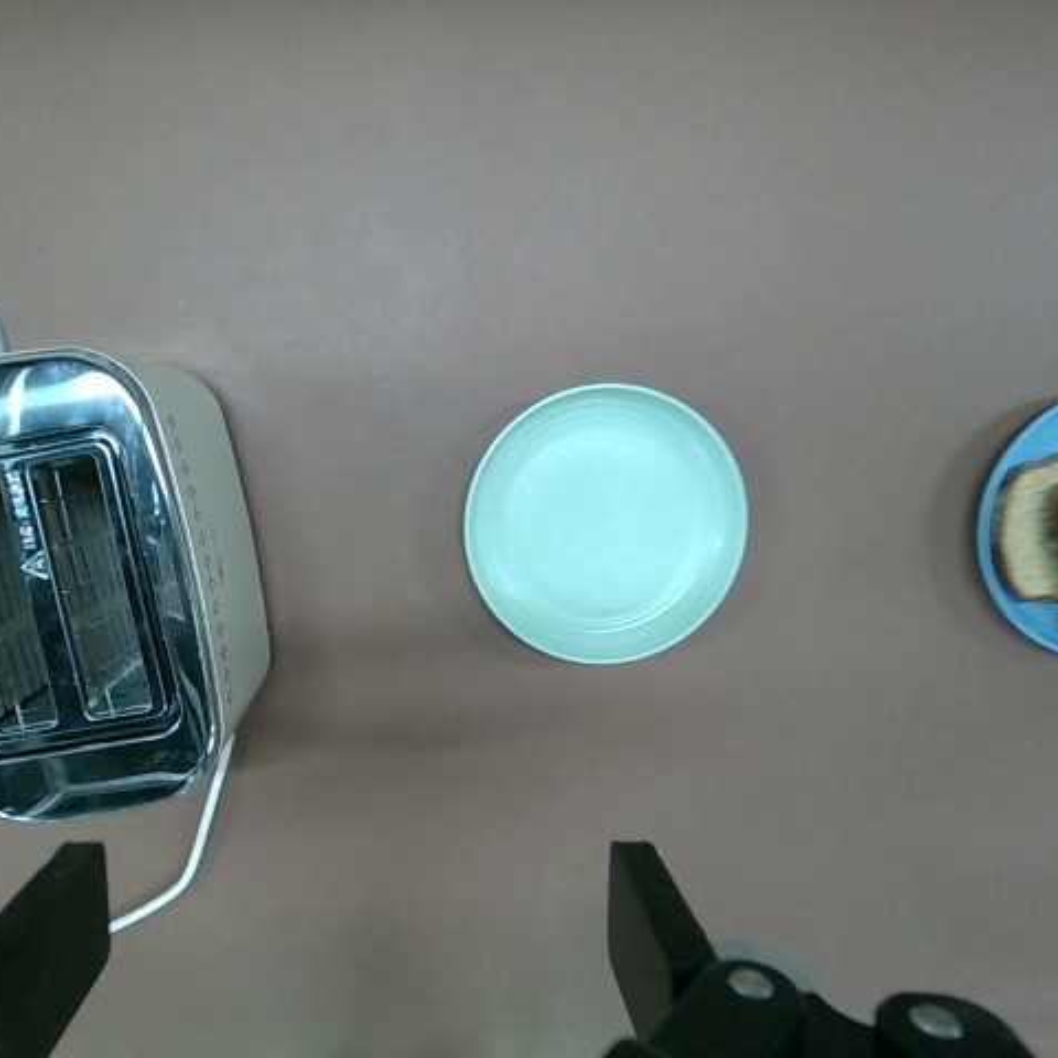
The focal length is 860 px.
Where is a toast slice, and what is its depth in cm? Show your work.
Position in the image: (1032, 574)
Opposite edges: (1027, 600), (1041, 462)
Apparent size = √((1041 - 1027)² + (600 - 462)²) = 139 px
True size ≈ 9.9 cm
Depth = focal length · true size / apparent size = 860 · 9.9 / 139 = 61.3 cm
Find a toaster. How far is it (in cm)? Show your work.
Position in the image: (62, 501)
Opposite edges: (29, 351), (130, 805)
Apparent size = √((130 - 29)² + (805 - 351)²) = 465 px
True size ≈ 24.3 cm
Depth = focal length · true size / apparent size = 860 · 24.3 / 465 = 44.9 cm
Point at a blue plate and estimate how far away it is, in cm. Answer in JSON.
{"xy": [1037, 622], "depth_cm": 61.3}
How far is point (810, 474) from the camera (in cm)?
61.5
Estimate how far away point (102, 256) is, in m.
0.593
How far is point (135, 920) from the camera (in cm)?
66.1
